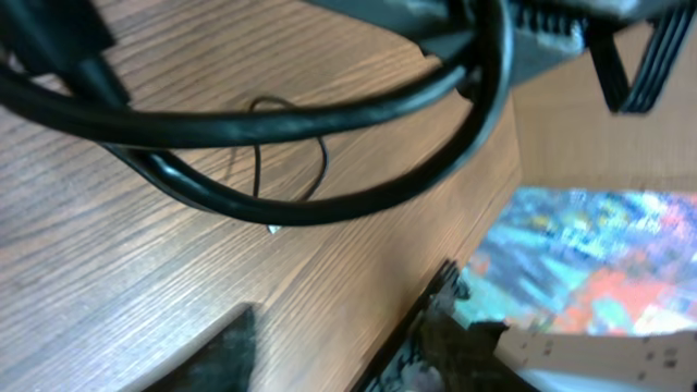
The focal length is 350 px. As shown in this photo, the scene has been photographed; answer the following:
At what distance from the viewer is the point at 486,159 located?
724 millimetres

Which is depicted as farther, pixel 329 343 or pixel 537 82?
pixel 537 82

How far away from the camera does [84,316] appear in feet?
0.819

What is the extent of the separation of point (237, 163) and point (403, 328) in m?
0.359

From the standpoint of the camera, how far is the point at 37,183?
0.227 meters

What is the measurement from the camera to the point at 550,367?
35.1 centimetres

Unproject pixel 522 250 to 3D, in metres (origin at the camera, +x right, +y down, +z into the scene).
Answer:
(0.508, 0.160, 1.039)

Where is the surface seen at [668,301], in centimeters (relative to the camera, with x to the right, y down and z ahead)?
(75.4, 24.8, 83.0)

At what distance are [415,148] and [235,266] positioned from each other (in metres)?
0.320

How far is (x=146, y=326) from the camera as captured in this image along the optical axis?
0.280m

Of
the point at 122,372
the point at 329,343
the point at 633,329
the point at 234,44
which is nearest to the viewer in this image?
the point at 122,372

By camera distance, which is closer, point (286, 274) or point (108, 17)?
point (108, 17)

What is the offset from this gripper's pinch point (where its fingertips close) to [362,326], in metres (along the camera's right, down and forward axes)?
(0.018, 0.140, 0.378)

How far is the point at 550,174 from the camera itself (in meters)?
0.851

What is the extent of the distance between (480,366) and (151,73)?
30.0cm

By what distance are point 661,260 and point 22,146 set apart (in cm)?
109.6

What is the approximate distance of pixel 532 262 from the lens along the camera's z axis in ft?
3.397

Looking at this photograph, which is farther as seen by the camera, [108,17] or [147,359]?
[147,359]

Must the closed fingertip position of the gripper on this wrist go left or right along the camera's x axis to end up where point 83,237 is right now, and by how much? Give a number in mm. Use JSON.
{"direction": "left", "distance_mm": 186}

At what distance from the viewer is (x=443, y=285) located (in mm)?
584

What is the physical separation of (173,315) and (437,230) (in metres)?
0.427

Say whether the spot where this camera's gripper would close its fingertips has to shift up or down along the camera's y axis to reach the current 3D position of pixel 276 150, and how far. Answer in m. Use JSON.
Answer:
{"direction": "up", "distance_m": 0.080}

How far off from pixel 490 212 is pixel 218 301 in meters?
0.607

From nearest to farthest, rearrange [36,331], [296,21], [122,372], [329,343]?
[36,331] → [122,372] → [296,21] → [329,343]

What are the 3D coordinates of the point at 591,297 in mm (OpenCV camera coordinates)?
(663, 277, 960)

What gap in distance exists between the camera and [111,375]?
0.264m

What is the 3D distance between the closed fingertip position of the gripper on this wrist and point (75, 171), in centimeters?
24.2
